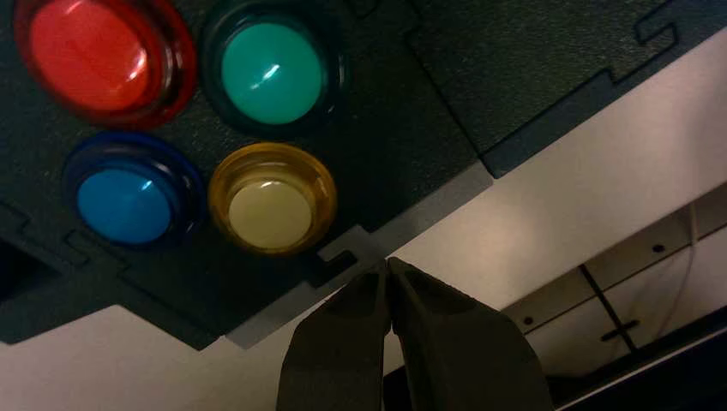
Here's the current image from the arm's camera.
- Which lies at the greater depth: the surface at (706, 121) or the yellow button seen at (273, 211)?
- the surface at (706, 121)
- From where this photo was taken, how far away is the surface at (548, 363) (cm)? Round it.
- about 44 cm
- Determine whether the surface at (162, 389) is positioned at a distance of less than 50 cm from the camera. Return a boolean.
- true
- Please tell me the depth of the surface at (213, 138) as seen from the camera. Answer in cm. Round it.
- about 9 cm
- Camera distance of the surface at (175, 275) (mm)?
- about 110 mm
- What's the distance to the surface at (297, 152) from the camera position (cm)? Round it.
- about 9 cm
